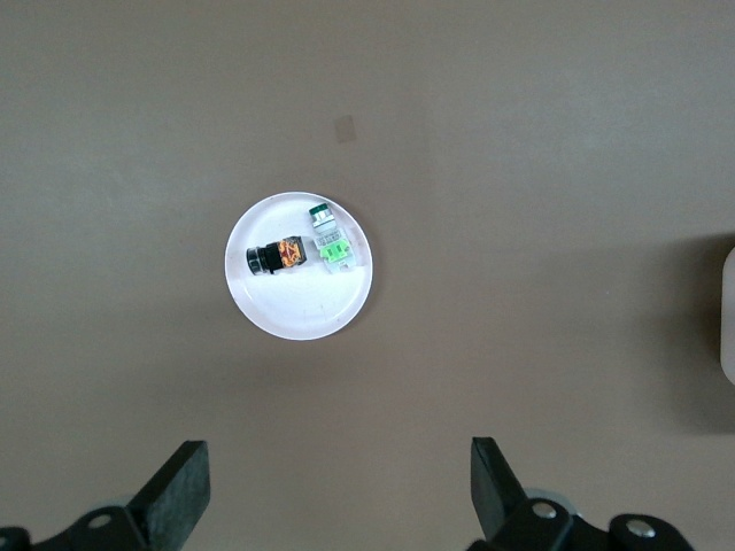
Q: From fingertips to the plate at pixel (x=300, y=303), what's the distance?
A: 41.7 cm.
